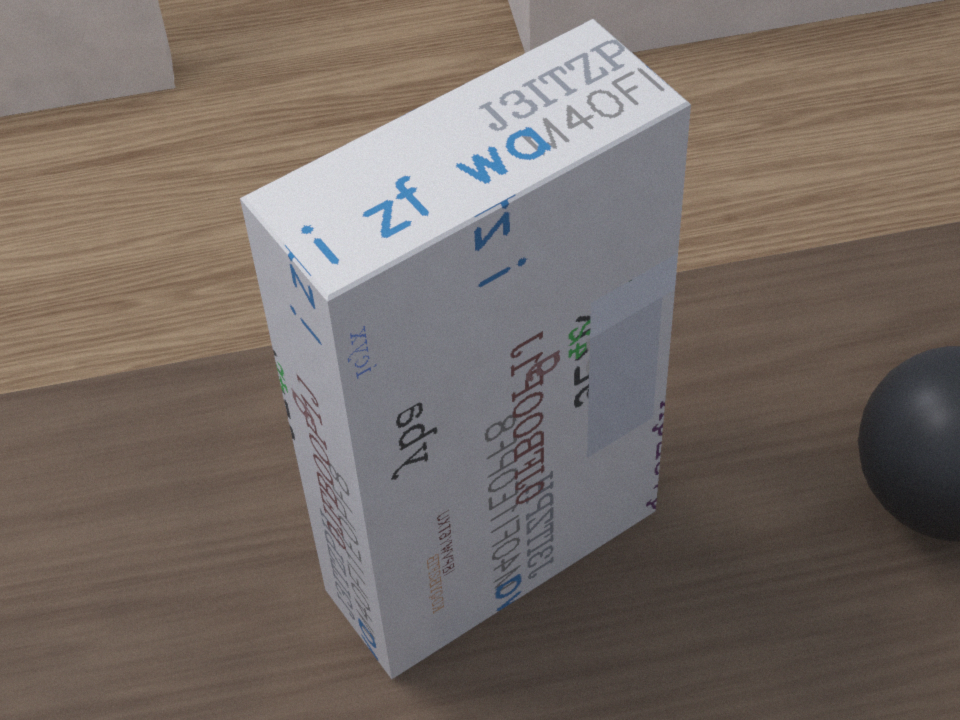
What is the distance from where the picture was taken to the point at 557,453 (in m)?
0.447

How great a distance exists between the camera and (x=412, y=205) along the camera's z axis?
358 mm

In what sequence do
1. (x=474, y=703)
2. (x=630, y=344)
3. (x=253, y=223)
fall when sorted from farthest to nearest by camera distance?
1. (x=474, y=703)
2. (x=630, y=344)
3. (x=253, y=223)

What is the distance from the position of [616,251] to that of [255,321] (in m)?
1.343

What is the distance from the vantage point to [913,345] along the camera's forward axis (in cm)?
54.5

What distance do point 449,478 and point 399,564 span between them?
3.0 centimetres

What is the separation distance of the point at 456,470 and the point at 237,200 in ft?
4.709

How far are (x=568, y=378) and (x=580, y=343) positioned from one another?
0.040 ft

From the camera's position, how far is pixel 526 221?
0.367m

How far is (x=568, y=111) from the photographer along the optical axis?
0.374 m

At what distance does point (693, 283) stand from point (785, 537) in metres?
0.102

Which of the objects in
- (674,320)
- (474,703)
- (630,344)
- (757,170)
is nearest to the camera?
(630,344)

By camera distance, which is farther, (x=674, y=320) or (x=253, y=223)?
(x=674, y=320)

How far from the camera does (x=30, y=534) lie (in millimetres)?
513

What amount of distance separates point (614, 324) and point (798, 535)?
0.396ft

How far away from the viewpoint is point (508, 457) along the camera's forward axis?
1.418 feet

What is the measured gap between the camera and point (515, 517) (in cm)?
45.7

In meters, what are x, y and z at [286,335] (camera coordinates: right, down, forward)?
(-0.045, -0.006, 0.386)

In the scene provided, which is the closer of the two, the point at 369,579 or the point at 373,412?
the point at 373,412

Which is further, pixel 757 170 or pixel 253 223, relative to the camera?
pixel 757 170

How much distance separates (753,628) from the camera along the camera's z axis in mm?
484

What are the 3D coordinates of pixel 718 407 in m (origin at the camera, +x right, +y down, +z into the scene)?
(0.076, 0.015, 0.533)

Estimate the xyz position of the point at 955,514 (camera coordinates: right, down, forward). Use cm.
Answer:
(13.2, 4.3, 46.7)
